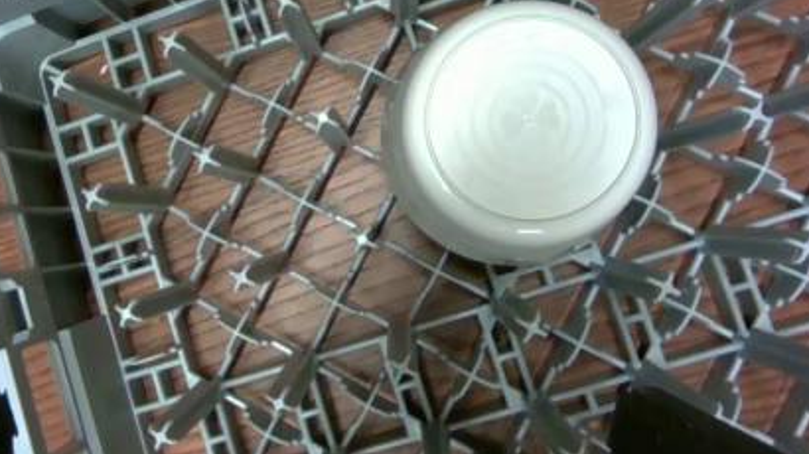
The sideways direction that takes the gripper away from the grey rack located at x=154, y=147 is right.
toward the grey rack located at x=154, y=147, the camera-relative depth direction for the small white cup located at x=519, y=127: farther
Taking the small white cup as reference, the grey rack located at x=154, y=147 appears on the left side in the photo.
